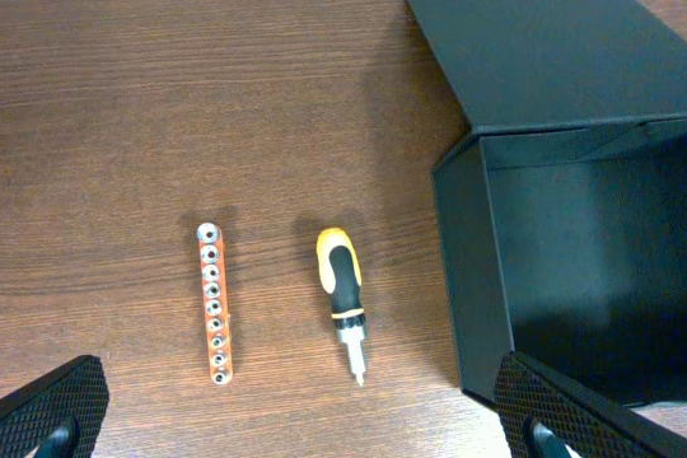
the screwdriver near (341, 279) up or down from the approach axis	Down.
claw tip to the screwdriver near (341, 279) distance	0.209 m.
